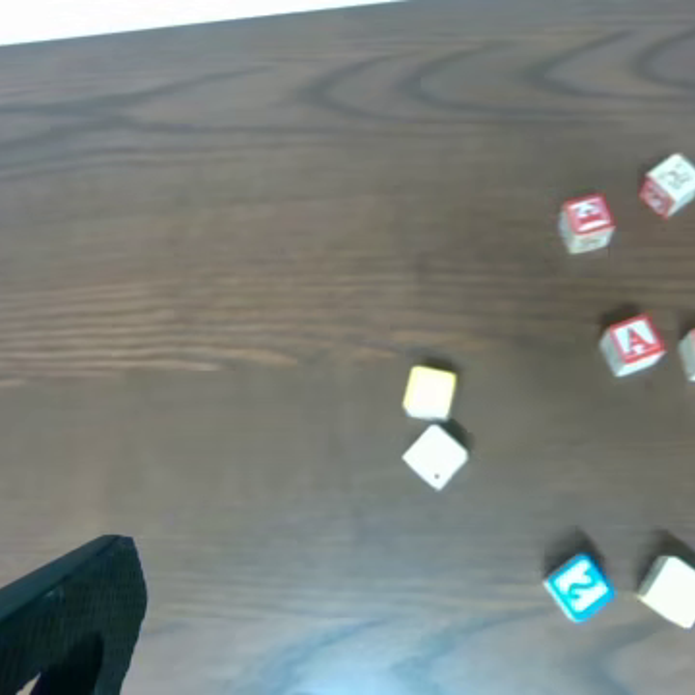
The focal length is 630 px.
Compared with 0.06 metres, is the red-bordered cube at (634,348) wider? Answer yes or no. no
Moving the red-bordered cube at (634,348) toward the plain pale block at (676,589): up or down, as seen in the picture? down
